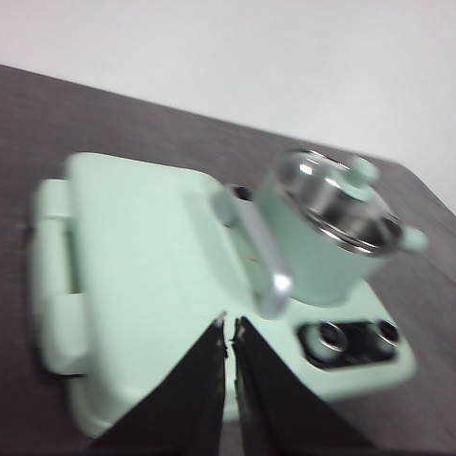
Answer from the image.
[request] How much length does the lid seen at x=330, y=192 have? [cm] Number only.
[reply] 14.9
